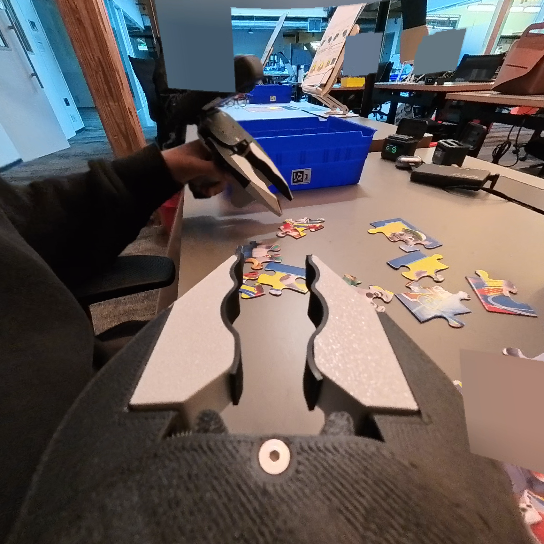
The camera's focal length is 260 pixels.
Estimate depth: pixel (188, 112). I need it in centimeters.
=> In camera coordinates, pixel (188, 112) has a depth of 33.5 cm.
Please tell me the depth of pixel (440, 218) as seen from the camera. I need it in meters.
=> In this image, the depth of pixel (440, 218) is roughly 0.420 m.
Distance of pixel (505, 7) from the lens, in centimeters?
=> In camera coordinates, pixel (505, 7) has a depth of 470.4 cm.
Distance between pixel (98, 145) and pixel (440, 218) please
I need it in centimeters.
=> Pixel (98, 145) and pixel (440, 218) sit about 505.4 cm from each other.
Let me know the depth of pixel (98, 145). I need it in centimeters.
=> The depth of pixel (98, 145) is 407.2 cm.
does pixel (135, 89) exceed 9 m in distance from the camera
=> no
